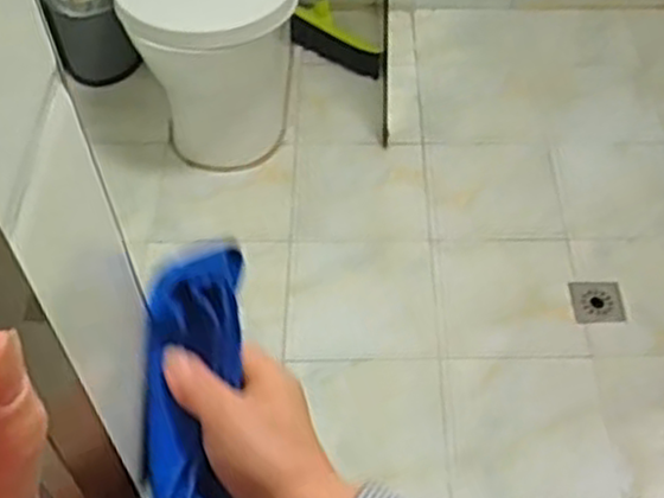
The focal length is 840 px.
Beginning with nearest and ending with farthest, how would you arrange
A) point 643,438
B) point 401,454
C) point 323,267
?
point 643,438
point 401,454
point 323,267

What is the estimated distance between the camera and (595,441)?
54.90 inches

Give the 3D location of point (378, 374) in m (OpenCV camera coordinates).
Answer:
(0.092, 0.239, 1.599)

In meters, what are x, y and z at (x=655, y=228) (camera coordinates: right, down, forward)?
(0.664, -0.043, 1.663)

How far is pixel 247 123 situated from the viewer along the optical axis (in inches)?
73.02

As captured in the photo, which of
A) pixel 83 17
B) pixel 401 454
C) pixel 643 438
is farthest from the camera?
pixel 83 17

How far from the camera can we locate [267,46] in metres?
1.85

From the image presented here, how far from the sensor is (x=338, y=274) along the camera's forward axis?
5.577ft

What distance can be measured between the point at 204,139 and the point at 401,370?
2.196 ft

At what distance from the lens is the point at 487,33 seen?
208.0cm

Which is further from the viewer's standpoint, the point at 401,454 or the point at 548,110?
the point at 548,110

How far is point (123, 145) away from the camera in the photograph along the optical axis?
82.03 inches

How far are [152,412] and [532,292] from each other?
123.4 cm

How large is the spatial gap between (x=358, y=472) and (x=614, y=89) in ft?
3.89

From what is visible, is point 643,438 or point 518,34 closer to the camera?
point 643,438

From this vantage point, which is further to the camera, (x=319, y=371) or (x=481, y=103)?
(x=481, y=103)

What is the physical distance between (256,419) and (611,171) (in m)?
1.69

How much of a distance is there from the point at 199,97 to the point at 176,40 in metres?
0.23

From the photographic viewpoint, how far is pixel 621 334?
155.9 cm

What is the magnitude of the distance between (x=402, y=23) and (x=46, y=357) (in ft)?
6.71

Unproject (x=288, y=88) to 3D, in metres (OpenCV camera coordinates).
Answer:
(-0.101, -0.392, 2.061)

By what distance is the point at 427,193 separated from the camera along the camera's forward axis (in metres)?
1.83

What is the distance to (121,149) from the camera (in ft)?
6.62
